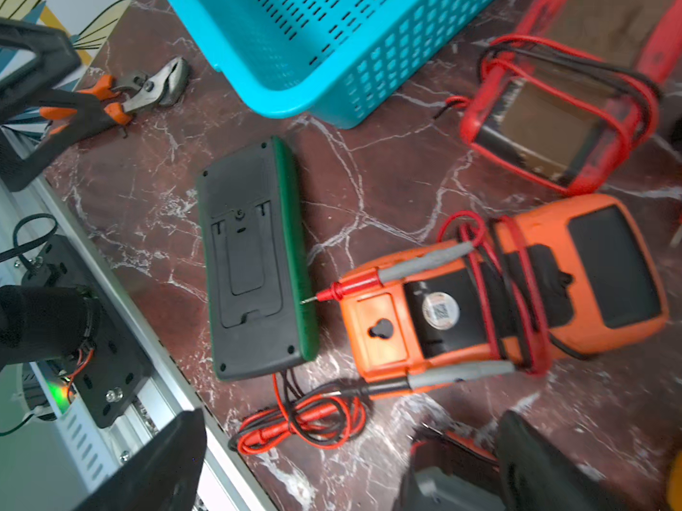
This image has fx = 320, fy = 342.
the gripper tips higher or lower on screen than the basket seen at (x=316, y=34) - lower
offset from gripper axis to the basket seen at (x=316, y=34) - left 1.2 inches, up 4.5 inches
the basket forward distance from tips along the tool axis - 11.0 inches
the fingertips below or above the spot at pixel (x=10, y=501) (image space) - above
